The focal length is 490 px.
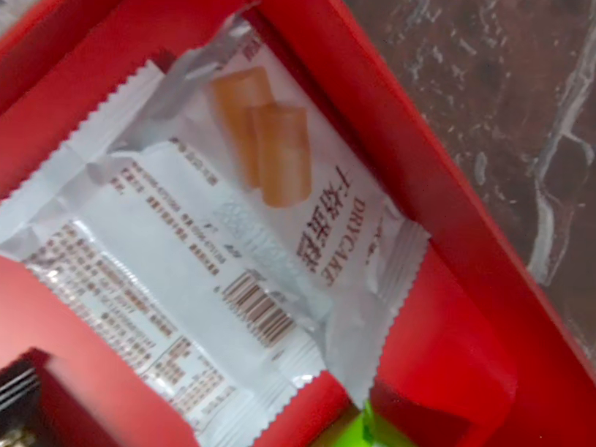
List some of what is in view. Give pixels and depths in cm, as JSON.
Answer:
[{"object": "white cookie packet", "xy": [203, 258], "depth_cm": 12.7}]

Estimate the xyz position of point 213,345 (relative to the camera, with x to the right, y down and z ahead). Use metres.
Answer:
(-0.023, 0.030, 0.134)

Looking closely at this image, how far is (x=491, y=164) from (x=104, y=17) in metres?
0.12

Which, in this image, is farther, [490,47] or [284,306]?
[490,47]

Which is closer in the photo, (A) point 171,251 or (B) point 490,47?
(A) point 171,251

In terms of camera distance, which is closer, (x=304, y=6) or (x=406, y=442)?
(x=304, y=6)

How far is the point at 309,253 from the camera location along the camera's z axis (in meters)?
0.12

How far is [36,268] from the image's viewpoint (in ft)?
0.38

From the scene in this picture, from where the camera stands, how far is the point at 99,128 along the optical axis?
0.373ft

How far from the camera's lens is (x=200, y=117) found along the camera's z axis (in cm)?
10.3

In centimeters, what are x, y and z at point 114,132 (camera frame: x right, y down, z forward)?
(-4.3, -2.0, 11.4)

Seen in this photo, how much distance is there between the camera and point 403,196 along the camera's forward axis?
0.14m

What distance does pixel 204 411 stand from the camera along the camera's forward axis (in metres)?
0.14

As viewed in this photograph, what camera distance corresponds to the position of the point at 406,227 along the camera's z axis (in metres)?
0.15

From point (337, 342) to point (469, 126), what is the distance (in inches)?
3.19

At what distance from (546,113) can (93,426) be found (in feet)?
0.56

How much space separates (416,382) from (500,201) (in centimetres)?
6.5

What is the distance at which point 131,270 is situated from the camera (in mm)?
122
